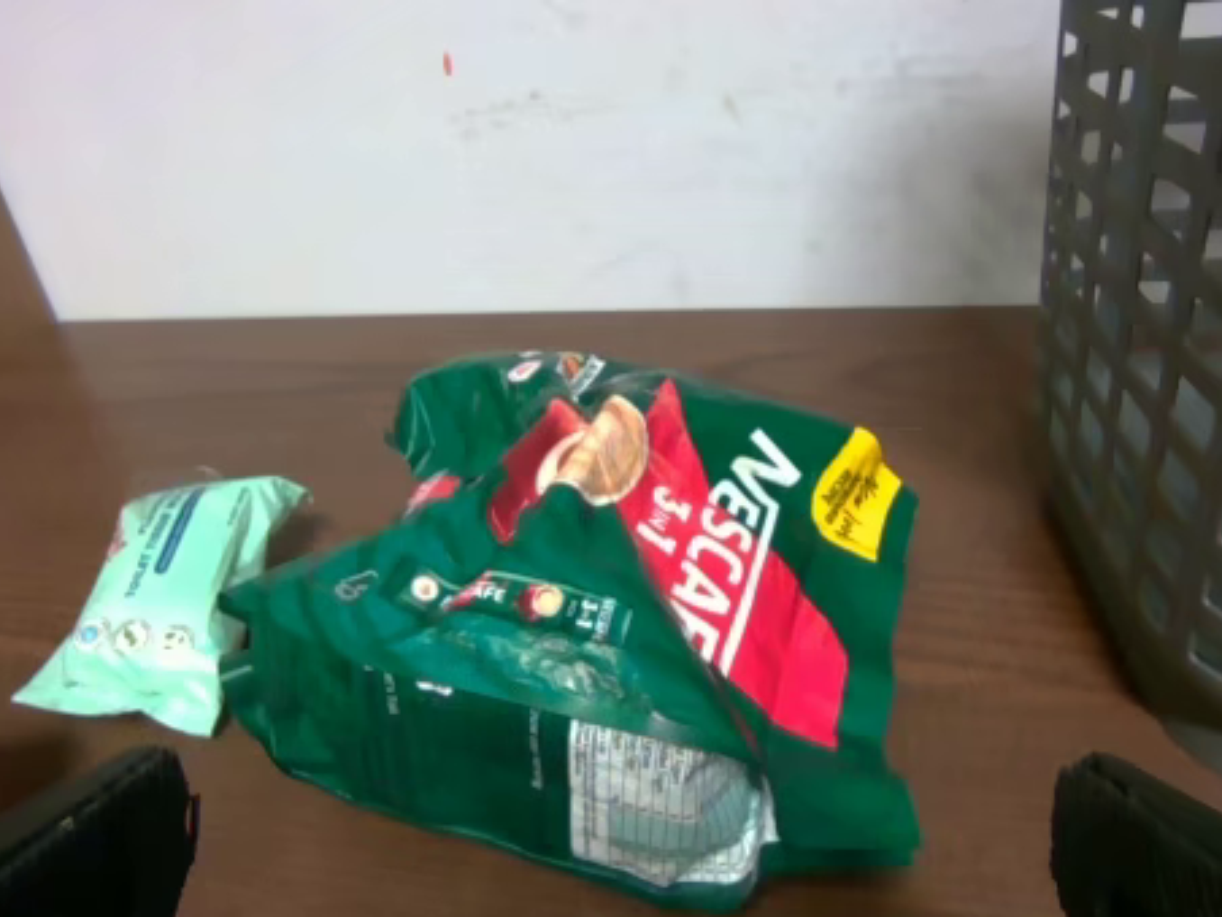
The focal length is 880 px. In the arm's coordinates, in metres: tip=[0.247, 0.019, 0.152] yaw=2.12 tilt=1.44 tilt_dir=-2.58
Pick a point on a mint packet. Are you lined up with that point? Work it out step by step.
Mint packet: at (160, 596)
Where the gripper would land if it went straight down: below the picture
Error right in the picture ≈ -0.185 m
Error up in the picture ≈ 0.194 m
Picture right, in the arm's axes = (cos(yaw), sin(yaw)) = (cos(2.12), sin(2.12)) = (-0.522, 0.853)
Picture up, in the arm's axes = (-sin(yaw), cos(yaw)) = (-0.853, -0.522)
Move = error right × picture right + error up × picture up = -0.185 × (-0.522, 0.853) + 0.194 × (-0.853, -0.522) = (-0.069, -0.259) m
Target = tip + move = (0.247, 0.019) + (-0.069, -0.259) = (0.178, -0.240) m
Length of the move = √((-0.069)² + (-0.259)²) = 0.268 m
Lined up (within 0.02 m)? 0.268 ≥ 0.02, so no
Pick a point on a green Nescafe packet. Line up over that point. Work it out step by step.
Green Nescafe packet: at (593, 623)
Where the gripper would land if it went straight down: below the picture
Error right in the picture ≈ -0.013 m
Error up in the picture ≈ 0.119 m
Picture right, in the arm's axes = (cos(yaw), sin(yaw)) = (cos(2.12), sin(2.12)) = (-0.522, 0.853)
Picture up, in the arm's axes = (-sin(yaw), cos(yaw)) = (-0.853, -0.522)
Move = error right × picture right + error up × picture up = -0.013 × (-0.522, 0.853) + 0.119 × (-0.853, -0.522) = (-0.095, -0.073) m
Target = tip + move = (0.247, 0.019) + (-0.095, -0.073) = (0.152, -0.054) m
Length of the move = √((-0.095)² + (-0.073)²) = 0.120 m
Already lined up (within 0.02 m)? 0.120 ≥ 0.02, so no
